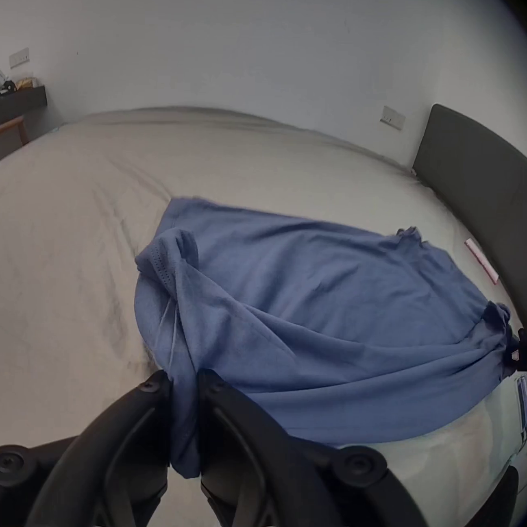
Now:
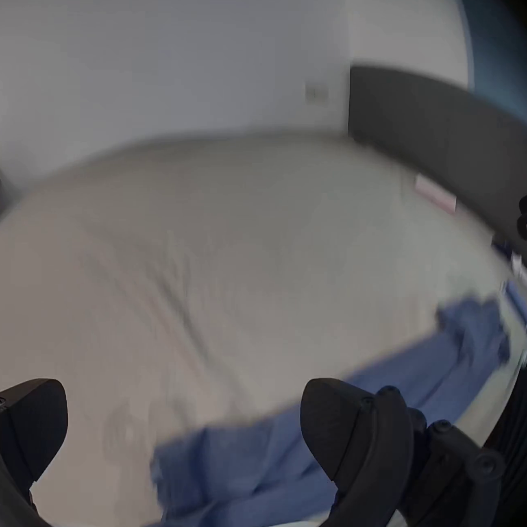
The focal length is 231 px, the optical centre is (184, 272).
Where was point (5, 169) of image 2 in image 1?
[56, 98]
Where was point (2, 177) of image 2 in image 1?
[50, 104]
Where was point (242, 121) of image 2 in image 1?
[310, 119]
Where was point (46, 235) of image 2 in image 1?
[69, 161]
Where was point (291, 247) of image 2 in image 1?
[335, 249]
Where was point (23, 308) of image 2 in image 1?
[12, 223]
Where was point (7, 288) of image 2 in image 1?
[8, 200]
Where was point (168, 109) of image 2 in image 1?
[238, 82]
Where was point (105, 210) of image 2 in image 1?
[139, 152]
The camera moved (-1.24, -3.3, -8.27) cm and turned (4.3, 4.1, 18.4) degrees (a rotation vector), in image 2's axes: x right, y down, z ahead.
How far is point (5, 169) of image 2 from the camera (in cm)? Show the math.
In image 1: (56, 98)
Lens distortion: too large to triangulate
Estimated depth ~ 106.8 cm
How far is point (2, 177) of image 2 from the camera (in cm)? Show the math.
In image 1: (50, 104)
Lens distortion: too large to triangulate
Estimated depth ~ 109.5 cm
